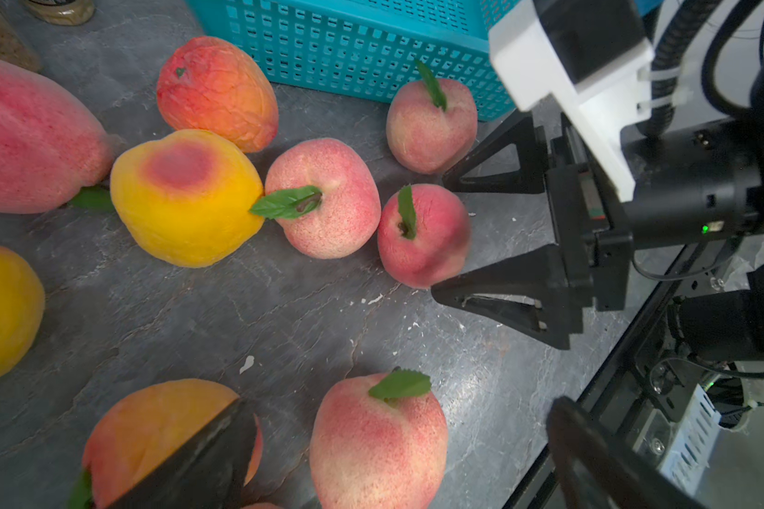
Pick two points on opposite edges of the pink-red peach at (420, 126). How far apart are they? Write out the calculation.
Physical size ≈ 7.5 cm
Edge pixels: (386, 126), (477, 126)
Apparent size = 477 - 386 = 91 px
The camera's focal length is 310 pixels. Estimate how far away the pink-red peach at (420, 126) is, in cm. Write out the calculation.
Depth = focal length * physical size / apparent size = 310 * 7.5 / 91 = 25.5 cm
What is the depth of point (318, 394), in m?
0.216
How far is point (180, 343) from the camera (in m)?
0.199
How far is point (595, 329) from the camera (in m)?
0.317
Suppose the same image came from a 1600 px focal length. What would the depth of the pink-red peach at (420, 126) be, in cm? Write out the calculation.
Depth = focal length * physical size / apparent size = 1600 * 7.5 / 91 = 131.9 cm
